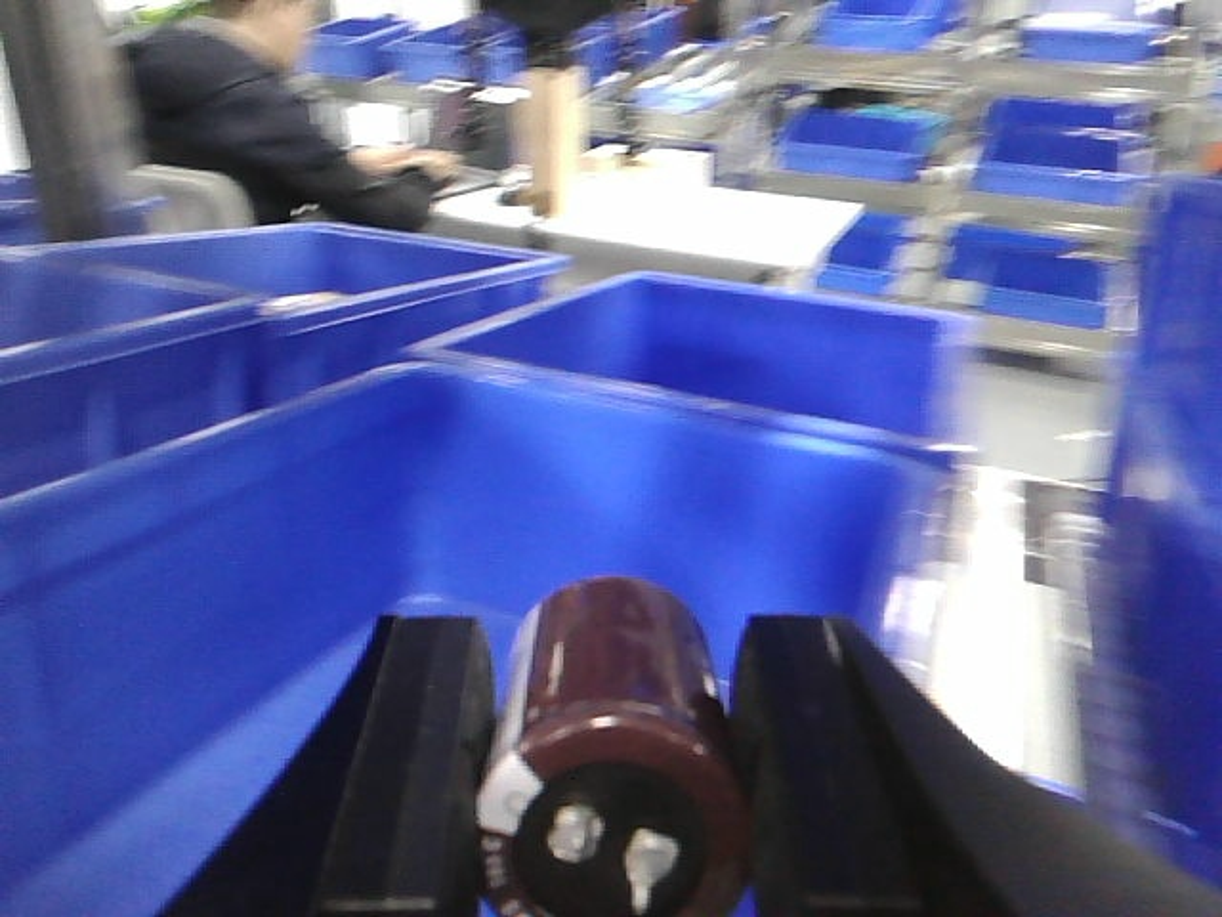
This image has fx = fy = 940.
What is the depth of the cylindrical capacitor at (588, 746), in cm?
10.5
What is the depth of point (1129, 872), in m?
0.069
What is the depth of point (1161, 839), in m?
0.489
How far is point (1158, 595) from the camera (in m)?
0.566
